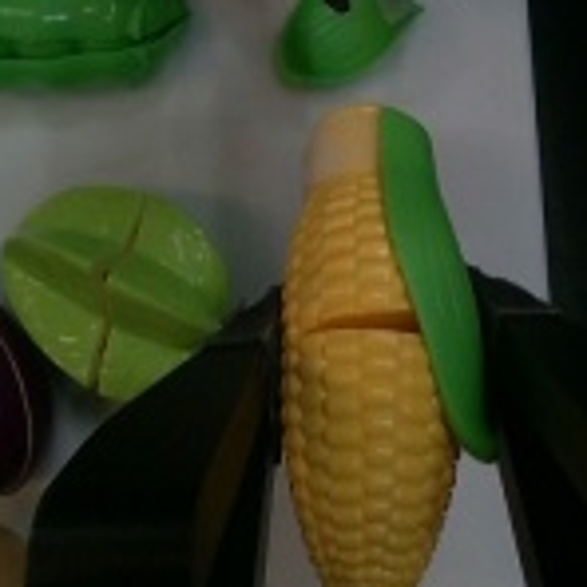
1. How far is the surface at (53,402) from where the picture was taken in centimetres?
21.5cm
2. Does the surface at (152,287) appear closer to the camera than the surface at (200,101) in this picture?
yes
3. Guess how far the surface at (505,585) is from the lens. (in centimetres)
21.8cm
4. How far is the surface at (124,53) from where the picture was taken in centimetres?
21.7cm
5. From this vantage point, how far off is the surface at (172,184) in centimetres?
23.4cm
